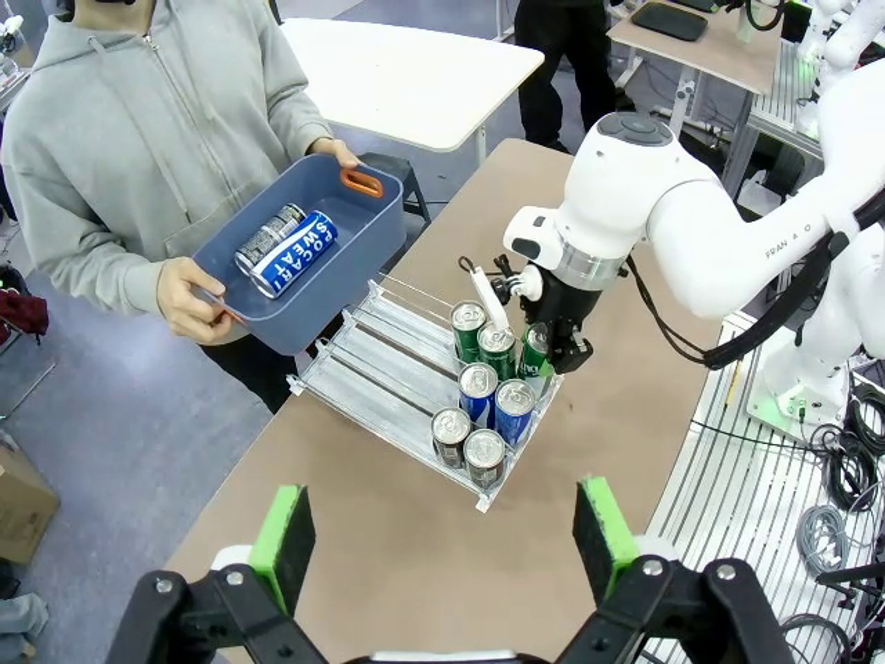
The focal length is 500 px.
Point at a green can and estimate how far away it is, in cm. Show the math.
Position in the image: (492, 353)
Endpoints: (480, 352), (515, 352)
Span in the image = 515 - 480 = 35 px
Actual span ≈ 4.7 cm
Depth = focal length * actual span / span in the image = 500 * 4.7 / 35 = 67.1 cm
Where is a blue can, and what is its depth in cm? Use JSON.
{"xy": [278, 270], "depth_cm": 64.4}
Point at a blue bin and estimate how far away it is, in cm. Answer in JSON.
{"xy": [361, 201], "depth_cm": 75.6}
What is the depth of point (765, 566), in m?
0.695
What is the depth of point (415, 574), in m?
0.645
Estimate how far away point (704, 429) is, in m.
0.854
